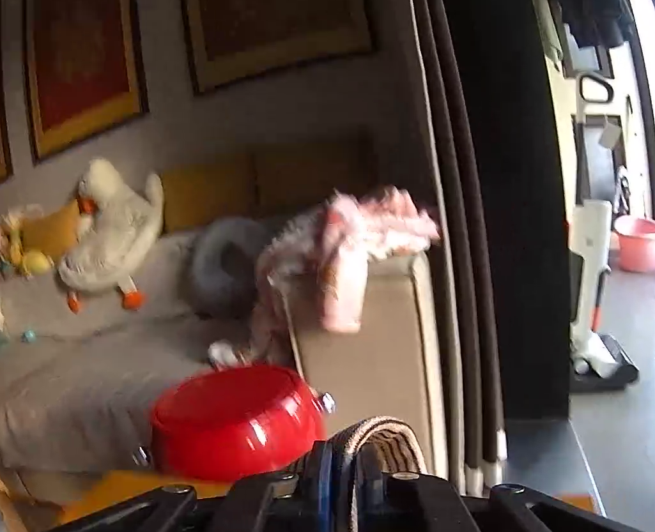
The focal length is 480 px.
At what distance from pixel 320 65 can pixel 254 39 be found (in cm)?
28.0

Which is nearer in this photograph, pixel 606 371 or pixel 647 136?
pixel 606 371

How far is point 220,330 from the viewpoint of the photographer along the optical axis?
1296mm

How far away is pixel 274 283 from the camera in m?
0.881

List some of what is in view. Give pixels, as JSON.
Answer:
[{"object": "garment", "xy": [379, 435]}]

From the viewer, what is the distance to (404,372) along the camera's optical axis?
0.807 m

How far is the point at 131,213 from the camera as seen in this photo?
1.693 m

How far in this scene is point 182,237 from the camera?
62.45 inches

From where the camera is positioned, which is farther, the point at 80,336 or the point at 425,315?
the point at 80,336

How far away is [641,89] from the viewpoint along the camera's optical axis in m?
3.006

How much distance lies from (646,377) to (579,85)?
3.577ft

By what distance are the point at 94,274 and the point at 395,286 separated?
1257mm

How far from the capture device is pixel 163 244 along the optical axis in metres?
1.604

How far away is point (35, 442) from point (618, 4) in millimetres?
3141

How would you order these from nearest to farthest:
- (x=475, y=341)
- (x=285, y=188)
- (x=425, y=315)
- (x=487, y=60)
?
(x=425, y=315)
(x=475, y=341)
(x=487, y=60)
(x=285, y=188)

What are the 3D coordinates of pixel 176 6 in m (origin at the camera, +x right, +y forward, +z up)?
(-0.602, 1.652, 1.065)

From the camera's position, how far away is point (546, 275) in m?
1.220

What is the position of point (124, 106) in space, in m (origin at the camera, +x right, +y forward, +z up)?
(-0.827, 1.774, 0.684)
